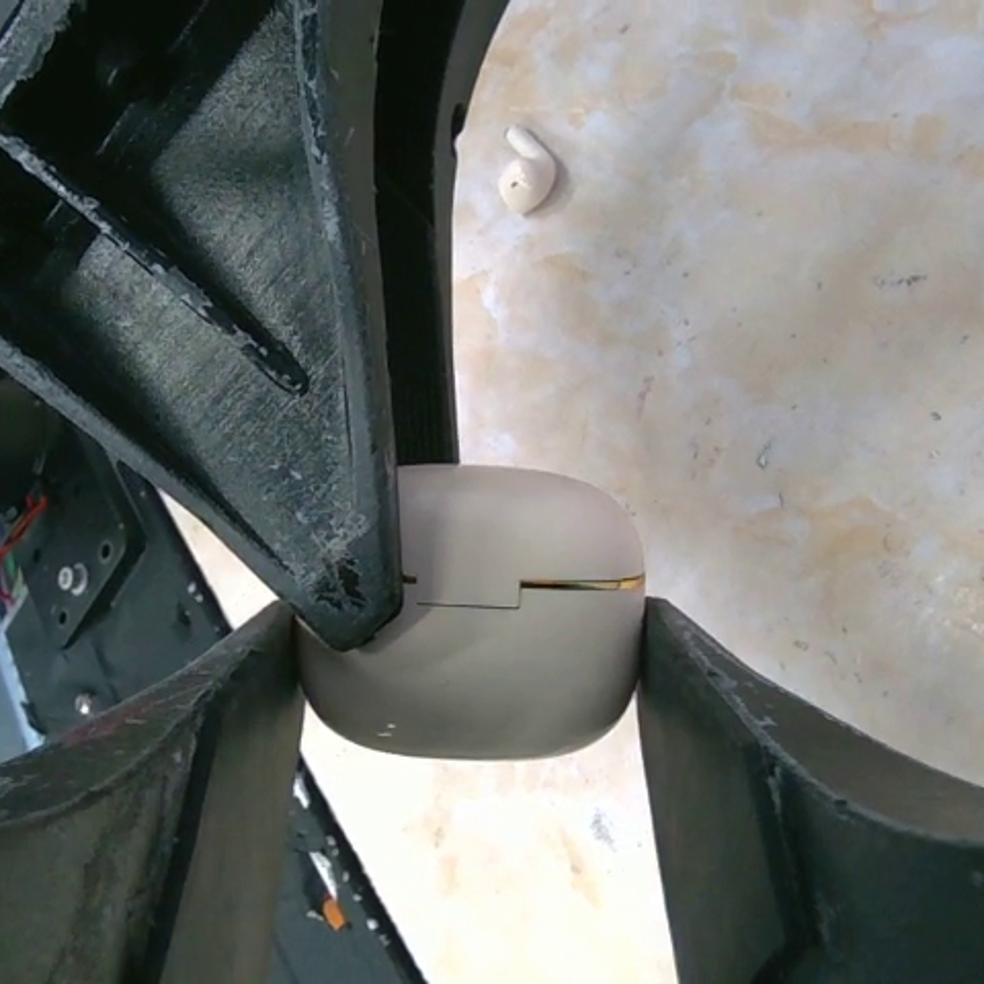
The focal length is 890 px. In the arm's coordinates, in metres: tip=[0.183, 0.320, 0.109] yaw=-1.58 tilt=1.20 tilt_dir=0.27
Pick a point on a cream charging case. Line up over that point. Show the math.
Cream charging case: at (495, 677)
Spot straight below the gripper: (475, 620)
Error right in the image ~ 0.015 m
Error up in the image ~ -0.011 m
Image right, in the arm's axes = (cos(yaw), sin(yaw)) = (cos(-1.58), sin(-1.58)) = (-0.009, -1.000)
Image up, in the arm's axes = (-sin(yaw), cos(yaw)) = (1.000, -0.009)
Move = error right * image right + error up * image up = 0.015 * (-0.009, -1.000) + (-0.011) * (1.000, -0.009) = (-0.011, -0.015) m
Target = tip + move = (0.183, 0.320) + (-0.011, -0.015) = (0.172, 0.305) m
Length of the move = sqrt((-0.011)**2 + (-0.015)**2) = 0.019 m
Already lined up (within 0.02 m)? 0.019 < 0.02, so yes
